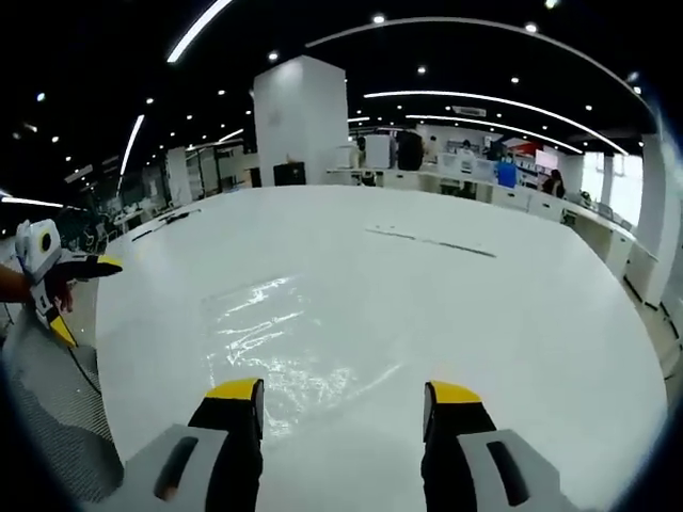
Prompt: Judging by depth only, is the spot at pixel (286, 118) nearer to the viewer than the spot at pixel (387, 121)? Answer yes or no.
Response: Yes.

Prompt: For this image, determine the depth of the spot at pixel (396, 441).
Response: Roughly 12.9 centimetres.

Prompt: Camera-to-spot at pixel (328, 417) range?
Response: The camera is 15.2 centimetres from the spot at pixel (328, 417).

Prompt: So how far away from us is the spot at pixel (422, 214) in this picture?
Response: 62.2 centimetres from the camera.

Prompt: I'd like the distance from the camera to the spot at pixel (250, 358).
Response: Estimated at 20.6 centimetres.

